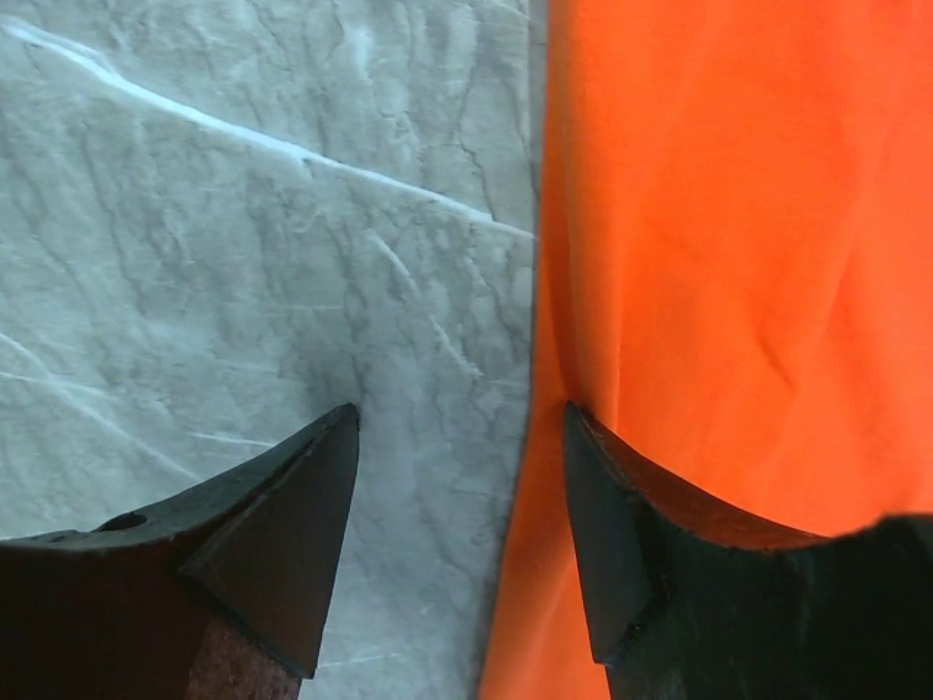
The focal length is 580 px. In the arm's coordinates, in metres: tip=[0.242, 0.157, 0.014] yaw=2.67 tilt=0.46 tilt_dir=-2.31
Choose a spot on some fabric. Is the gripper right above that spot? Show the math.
Fabric: at (736, 269)
Going straight down, the gripper lands at: (455, 407)
Gap right in the picture ≈ 0.071 m
Gap up in the picture ≈ 0.037 m
Picture right, in the arm's axes = (cos(yaw), sin(yaw)) = (cos(2.67), sin(2.67)) = (-0.891, 0.454)
Picture up, in the arm's axes = (-sin(yaw), cos(yaw)) = (-0.454, -0.891)
Move = gap right * picture right + gap up * picture up = 0.071 * (-0.891, 0.454) + 0.037 * (-0.454, -0.891) = (-0.080, -0.001) m
Goal = tip + move = (0.242, 0.157) + (-0.080, -0.001) = (0.162, 0.156) m
Length of the move = sqrt((-0.080)^2 + (-0.001)^2) = 0.080 m
Lined up (within 0.02 m)? 0.080 >= 0.02, so no
